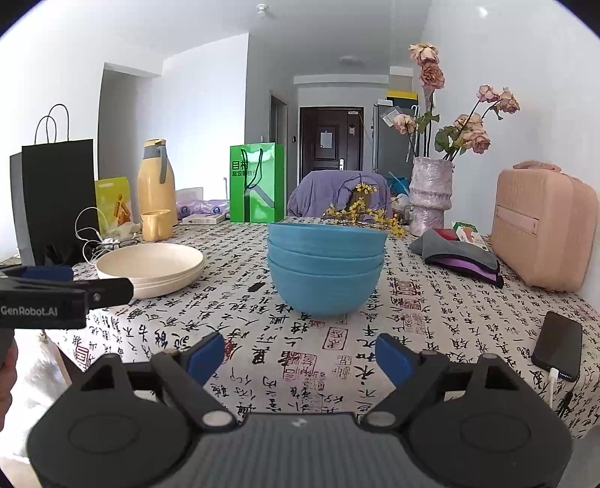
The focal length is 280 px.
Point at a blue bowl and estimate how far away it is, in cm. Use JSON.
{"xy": [313, 239], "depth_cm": 28.7}
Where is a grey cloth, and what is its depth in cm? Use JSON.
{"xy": [432, 246], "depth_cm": 54.6}
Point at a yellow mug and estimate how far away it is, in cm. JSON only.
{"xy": [157, 224], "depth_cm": 69.4}
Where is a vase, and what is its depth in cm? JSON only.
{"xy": [432, 175], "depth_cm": 70.9}
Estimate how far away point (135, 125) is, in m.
3.171
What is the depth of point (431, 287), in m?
0.439
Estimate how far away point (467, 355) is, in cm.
26.3
